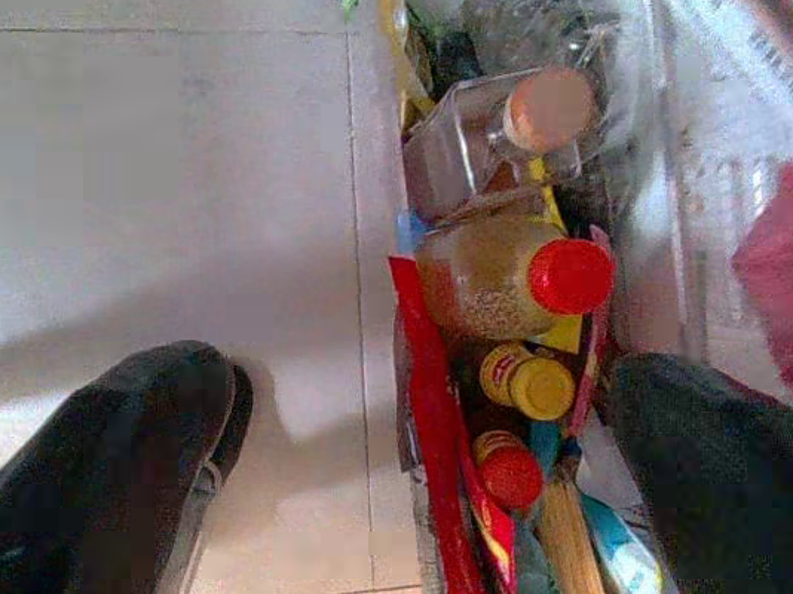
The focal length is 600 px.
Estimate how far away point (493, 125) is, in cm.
32.4
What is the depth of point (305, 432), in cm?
67.0
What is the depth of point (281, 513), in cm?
67.5
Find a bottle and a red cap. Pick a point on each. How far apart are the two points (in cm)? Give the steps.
Bottle: at (505, 272), depth ≈ 33.2 cm
Red cap: at (570, 272), depth ≈ 30.4 cm
Offset in the image plane ≈ 2.7 cm
Depth offset = 33.2 - 30.4 = 2.8 cm
Straight-line distance = √(offset in the image plane² + depth offset²) = √(2.7² + 2.8²) = 3.9 cm
